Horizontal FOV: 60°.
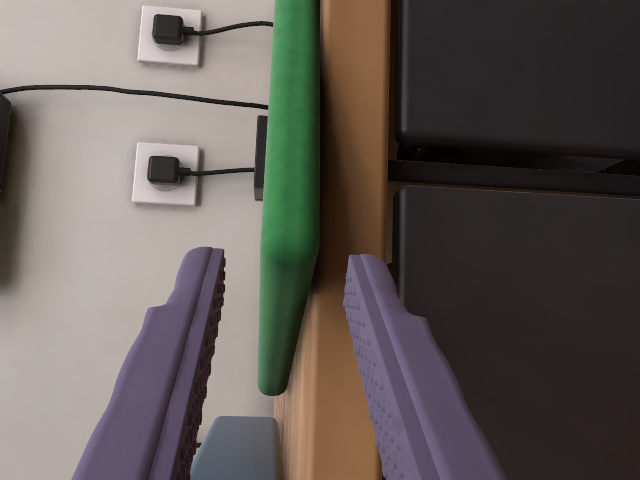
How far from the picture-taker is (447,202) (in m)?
0.228

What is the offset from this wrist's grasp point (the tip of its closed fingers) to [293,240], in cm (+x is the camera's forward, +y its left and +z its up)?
(1.2, -0.2, 1.1)

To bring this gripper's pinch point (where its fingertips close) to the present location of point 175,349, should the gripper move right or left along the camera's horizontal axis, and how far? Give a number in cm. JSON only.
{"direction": "left", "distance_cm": 1.8}

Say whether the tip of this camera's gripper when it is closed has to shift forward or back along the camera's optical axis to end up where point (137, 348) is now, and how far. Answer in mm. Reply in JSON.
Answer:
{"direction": "back", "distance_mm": 58}

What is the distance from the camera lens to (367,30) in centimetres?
23.1

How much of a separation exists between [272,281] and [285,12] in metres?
0.114

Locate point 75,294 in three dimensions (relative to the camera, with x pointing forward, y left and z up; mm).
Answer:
(717, 318, -71)

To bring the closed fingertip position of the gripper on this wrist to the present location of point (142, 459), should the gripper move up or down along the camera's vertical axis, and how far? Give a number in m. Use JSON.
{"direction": "down", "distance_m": 0.022}

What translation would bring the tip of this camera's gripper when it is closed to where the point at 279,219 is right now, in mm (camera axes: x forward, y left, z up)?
(15, 3, 18)

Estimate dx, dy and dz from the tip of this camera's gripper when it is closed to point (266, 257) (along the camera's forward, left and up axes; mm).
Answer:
(16, 7, 5)

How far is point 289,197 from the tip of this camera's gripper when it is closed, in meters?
0.032

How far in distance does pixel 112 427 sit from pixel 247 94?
73.5cm

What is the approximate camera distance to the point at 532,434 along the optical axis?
0.217 metres

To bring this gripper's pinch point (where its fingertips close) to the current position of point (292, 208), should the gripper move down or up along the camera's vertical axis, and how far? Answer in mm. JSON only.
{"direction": "up", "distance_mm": 22}

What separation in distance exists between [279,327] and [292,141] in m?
0.085

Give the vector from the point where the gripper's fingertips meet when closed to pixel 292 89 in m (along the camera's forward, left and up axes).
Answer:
(0.041, 0.000, 0.068)

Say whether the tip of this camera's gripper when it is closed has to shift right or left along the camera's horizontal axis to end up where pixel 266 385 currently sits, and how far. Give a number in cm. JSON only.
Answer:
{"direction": "left", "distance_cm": 2.2}

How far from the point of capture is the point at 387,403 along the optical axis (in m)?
0.105

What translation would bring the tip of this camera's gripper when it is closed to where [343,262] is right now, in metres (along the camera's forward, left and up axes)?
(0.048, -0.020, 0.002)

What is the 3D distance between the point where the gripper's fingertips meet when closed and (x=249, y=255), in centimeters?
58.6
